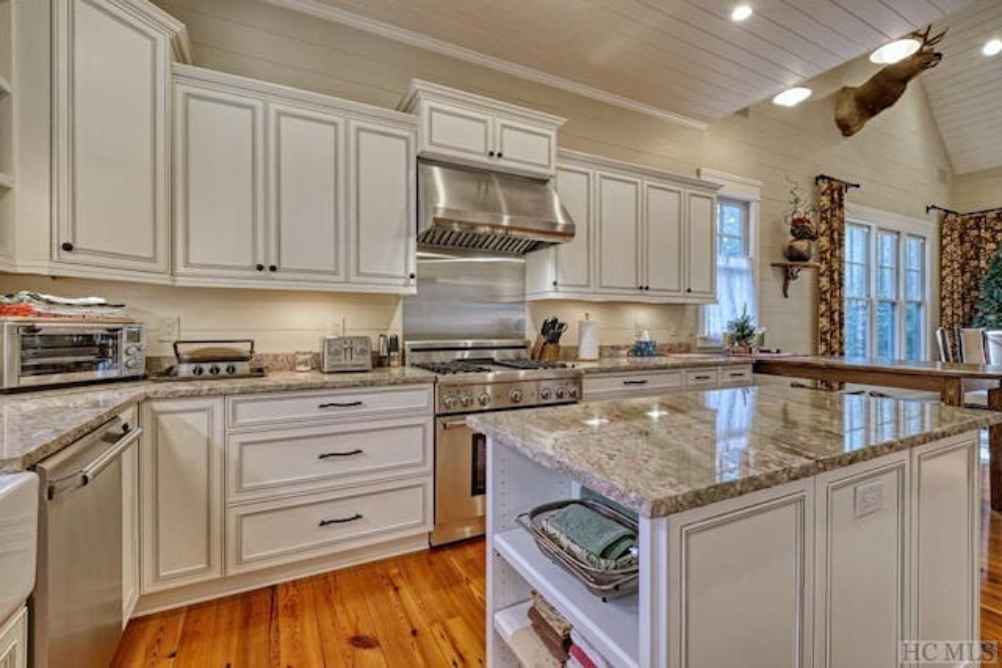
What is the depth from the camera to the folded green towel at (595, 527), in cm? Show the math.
Edge pixels: (550, 514), (632, 548)
Physical span across the line of sight ≈ 19.9 cm
Span in pixels = √((632 − 550)² + (548 − 514)²) = 89 px
Focal length ≈ 460 px
Distance = focal length × physical span ÷ span in pixels = 460 × 19.9 ÷ 89 = 102.9 cm
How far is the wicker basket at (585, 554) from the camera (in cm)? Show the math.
Edge pixels: (532, 508), (636, 589)
Physical span across the line of sight ≈ 28.5 cm
Span in pixels = √((636 − 532)² + (589 − 508)²) = 132 px
Distance = focal length × physical span ÷ span in pixels = 460 × 28.5 ÷ 132 = 99.3 cm
